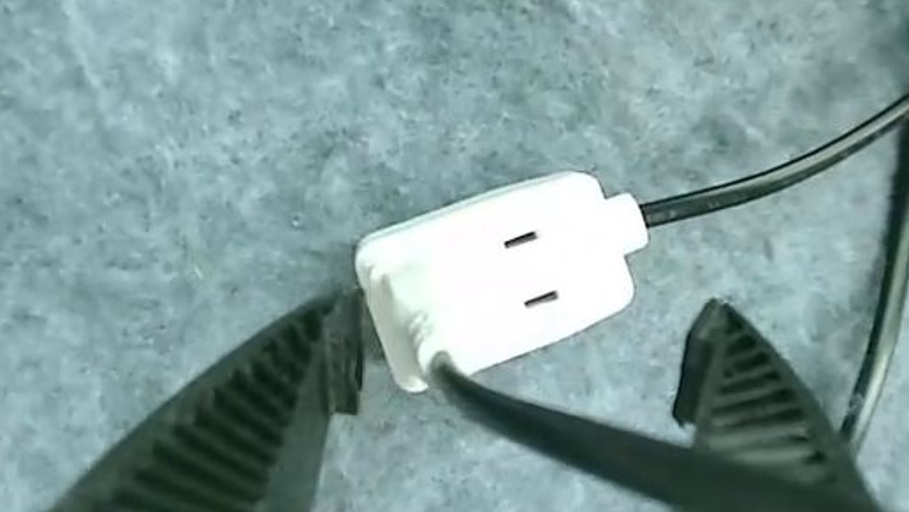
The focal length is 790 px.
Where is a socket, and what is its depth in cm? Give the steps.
Position in the image: (496, 266)
Opposite edges: (372, 321), (644, 224)
Apparent span = sqrt((644 - 372)**2 + (321 - 224)**2) = 289 px
Real span ~ 5.6 cm
Depth = focal length * real span / apparent span = 790 * 5.6 / 289 = 15.3 cm
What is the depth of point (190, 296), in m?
0.161
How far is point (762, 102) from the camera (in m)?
0.176
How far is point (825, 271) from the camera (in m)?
0.176
